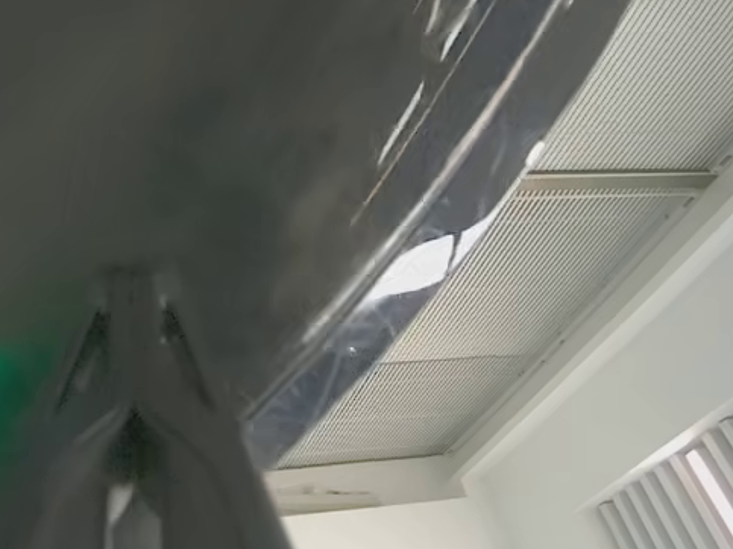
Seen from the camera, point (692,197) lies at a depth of 2.3 m.
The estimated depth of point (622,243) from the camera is 2.4 m.
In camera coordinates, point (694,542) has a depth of 2.4 m.
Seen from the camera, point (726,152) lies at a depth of 2.2 m.
